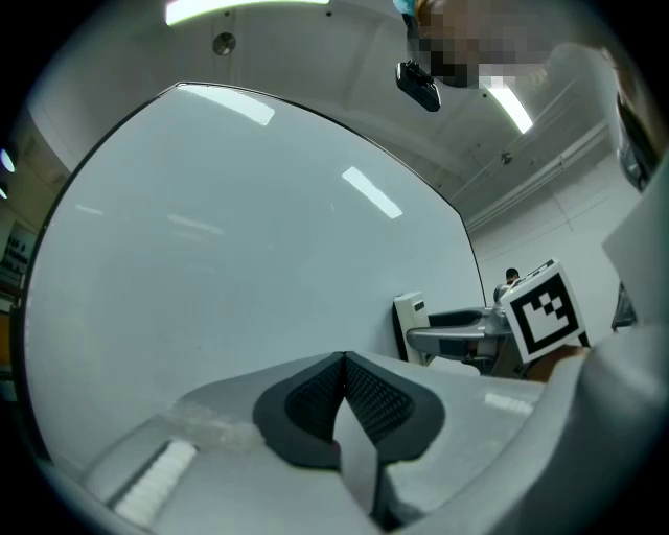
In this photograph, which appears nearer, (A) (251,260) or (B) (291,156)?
(A) (251,260)

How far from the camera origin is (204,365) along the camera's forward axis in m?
0.109

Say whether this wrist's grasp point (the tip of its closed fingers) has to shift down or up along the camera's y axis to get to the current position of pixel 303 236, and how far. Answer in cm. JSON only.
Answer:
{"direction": "up", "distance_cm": 9.6}

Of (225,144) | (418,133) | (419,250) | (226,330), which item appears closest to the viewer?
(226,330)

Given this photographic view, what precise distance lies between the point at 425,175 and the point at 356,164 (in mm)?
2667

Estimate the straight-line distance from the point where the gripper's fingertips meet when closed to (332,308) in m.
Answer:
0.082

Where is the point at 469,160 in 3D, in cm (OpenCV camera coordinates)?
(203.4, -168.0, 171.8)

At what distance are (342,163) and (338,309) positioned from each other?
0.294 meters

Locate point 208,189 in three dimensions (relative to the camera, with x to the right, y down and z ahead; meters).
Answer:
(-0.168, -0.104, 0.159)

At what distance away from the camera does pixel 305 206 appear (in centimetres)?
22.0

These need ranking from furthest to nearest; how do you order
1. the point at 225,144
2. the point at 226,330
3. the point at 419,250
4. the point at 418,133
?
the point at 418,133 → the point at 419,250 → the point at 225,144 → the point at 226,330

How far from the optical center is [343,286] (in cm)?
20.8

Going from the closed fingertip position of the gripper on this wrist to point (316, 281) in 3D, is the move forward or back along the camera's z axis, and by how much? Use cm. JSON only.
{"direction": "forward", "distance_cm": 8.2}

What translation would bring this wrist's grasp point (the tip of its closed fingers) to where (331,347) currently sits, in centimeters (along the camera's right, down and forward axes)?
(-1.5, 3.9, 6.4)

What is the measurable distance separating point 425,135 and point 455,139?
455 millimetres

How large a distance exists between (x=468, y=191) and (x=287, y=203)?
3.416m

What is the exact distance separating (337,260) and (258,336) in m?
0.134

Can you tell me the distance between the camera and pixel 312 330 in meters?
0.170

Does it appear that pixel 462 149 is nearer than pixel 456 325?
No

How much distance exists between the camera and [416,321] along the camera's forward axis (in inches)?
7.82

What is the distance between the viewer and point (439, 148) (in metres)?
1.716

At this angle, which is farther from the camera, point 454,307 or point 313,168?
point 454,307

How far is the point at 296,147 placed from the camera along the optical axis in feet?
0.830

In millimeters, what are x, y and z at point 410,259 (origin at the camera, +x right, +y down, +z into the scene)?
(144, -19, 298)

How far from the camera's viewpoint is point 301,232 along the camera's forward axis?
0.204 metres

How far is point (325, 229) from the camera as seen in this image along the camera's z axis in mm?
223

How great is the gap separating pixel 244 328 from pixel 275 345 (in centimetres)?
3.6
